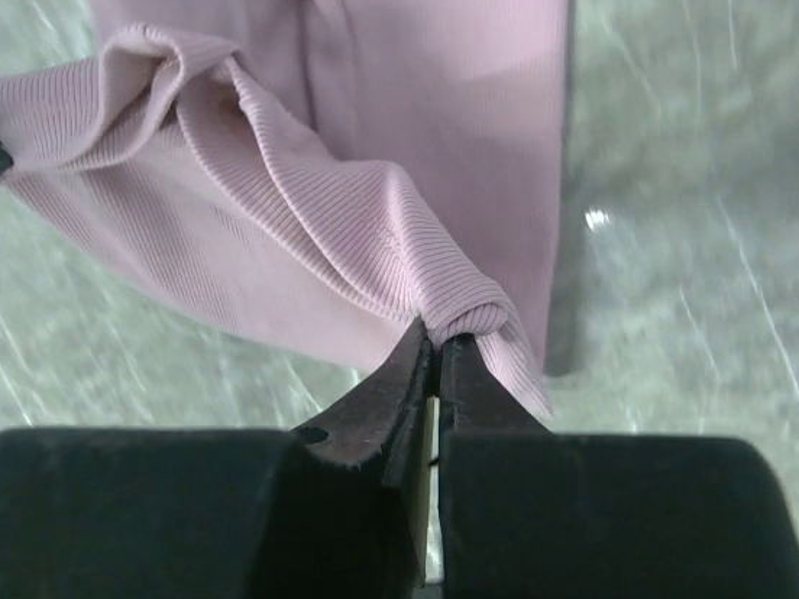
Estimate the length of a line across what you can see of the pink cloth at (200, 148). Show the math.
True size ≈ 16.7 cm
Endpoints: (4, 141), (559, 163)
Size in pixels = √((559 - 4)² + (163 - 141)²) = 555 px
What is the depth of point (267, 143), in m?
0.141
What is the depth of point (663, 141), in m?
0.177
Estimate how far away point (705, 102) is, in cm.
16.8
